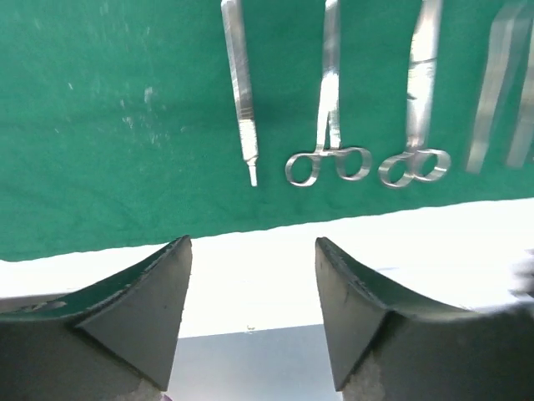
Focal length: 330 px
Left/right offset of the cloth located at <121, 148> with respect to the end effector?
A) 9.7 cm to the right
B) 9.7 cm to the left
B

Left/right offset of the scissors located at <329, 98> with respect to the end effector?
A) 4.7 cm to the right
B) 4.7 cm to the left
A

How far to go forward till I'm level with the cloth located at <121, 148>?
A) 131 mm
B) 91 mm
B

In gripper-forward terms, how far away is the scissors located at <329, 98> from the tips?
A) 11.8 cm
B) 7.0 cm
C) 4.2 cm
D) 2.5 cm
A

